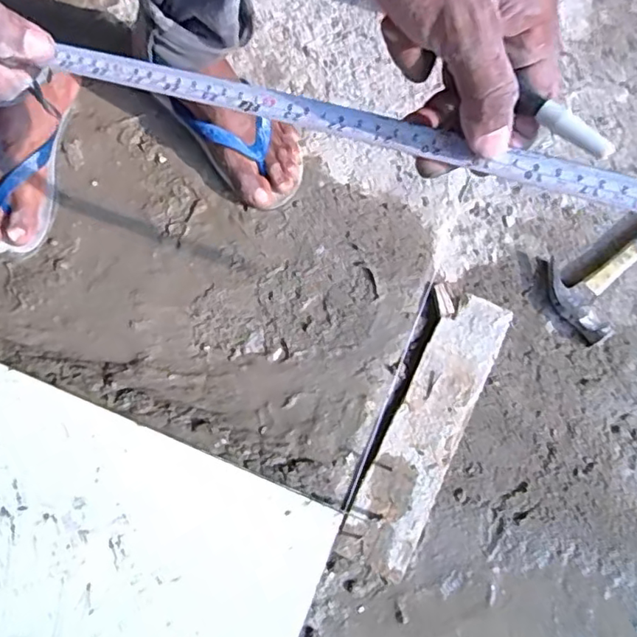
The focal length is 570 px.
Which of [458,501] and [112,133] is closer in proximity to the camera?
[458,501]

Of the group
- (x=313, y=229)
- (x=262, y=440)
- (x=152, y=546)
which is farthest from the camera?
(x=313, y=229)

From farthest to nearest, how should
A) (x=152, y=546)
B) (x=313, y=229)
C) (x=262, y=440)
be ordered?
(x=313, y=229), (x=262, y=440), (x=152, y=546)

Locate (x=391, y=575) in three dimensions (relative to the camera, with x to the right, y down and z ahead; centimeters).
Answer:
(7.1, 25.0, 55.4)

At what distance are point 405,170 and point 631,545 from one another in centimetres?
46.0

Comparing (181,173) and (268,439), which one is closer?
(268,439)

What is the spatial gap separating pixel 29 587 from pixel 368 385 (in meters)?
0.364

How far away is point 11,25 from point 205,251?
1.120 ft

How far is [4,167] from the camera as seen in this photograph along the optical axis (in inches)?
24.92

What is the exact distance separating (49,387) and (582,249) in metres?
0.602

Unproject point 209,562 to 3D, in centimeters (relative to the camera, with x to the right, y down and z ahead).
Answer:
(-9.8, 22.0, 51.2)

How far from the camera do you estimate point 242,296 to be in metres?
0.632

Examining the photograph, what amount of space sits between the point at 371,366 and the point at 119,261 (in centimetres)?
31.1

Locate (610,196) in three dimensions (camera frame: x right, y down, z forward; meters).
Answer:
(0.135, -0.057, 0.263)

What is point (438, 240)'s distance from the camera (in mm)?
644

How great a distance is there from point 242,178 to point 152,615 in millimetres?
444

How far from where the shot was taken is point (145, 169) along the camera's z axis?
68.7 centimetres

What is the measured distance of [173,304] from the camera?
63.0 centimetres

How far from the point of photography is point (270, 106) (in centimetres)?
30.7

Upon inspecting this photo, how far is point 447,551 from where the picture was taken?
1.861ft

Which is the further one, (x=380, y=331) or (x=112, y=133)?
(x=112, y=133)

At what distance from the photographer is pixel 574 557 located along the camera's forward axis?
22.14 inches

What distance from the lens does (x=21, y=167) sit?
632 mm
